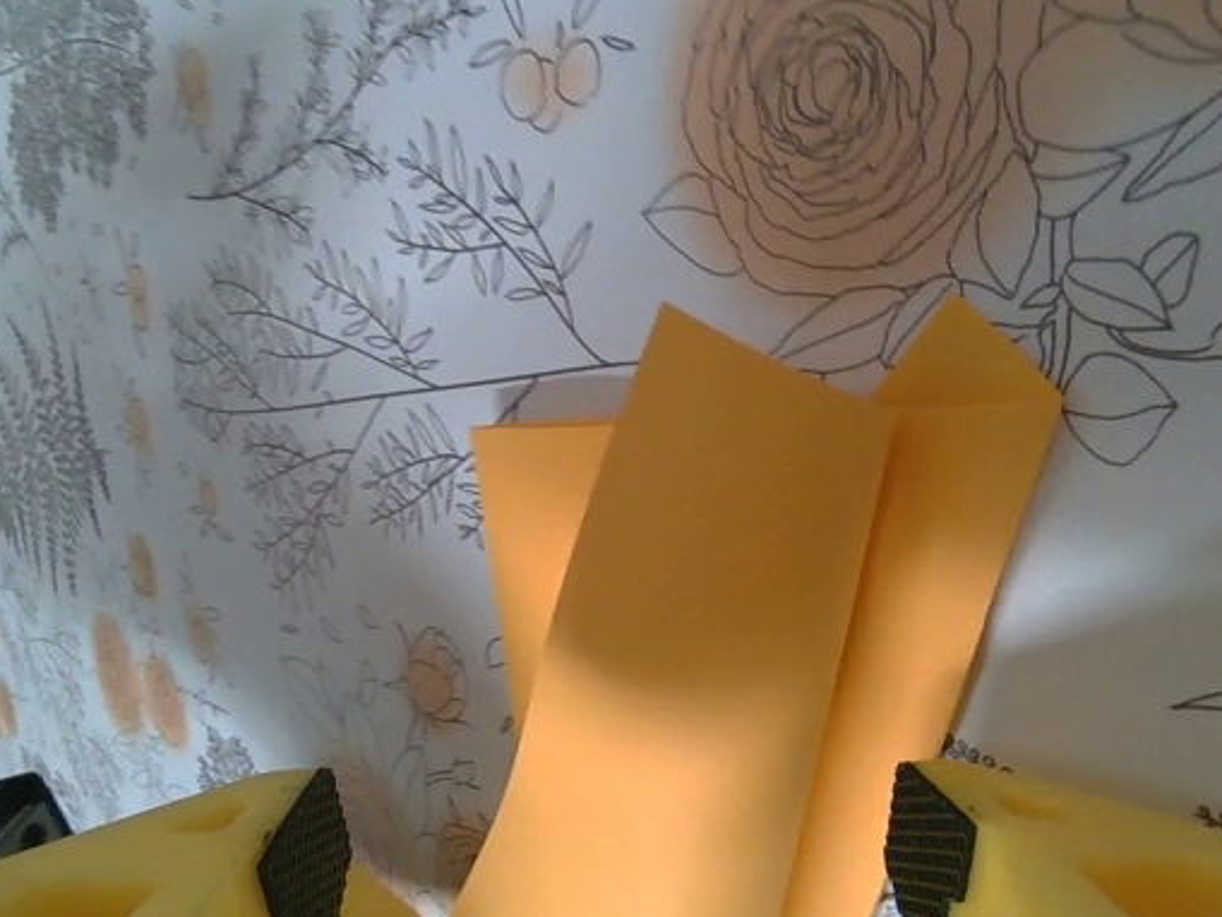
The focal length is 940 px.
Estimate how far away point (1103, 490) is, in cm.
8.3
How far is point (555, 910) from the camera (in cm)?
11.1
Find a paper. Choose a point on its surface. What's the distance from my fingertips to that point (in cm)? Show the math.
Where the fingertips would meet: at (619, 807), depth ≈ 9.3 cm
Paper: at (625, 894), depth ≈ 10.5 cm
Ahead = object depth - fingertip depth = 10.5 - 9.3 = 1.2 cm
Right of the fingertips ≈ 0.1 cm
Down from the fingertips ≈ 1.4 cm
Total distance = sqrt(ahead^2 + right^2 + down^2) = sqrt(1.2^2 + 0.1^2 + 1.4^2) = 1.8 cm
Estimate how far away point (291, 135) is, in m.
0.170
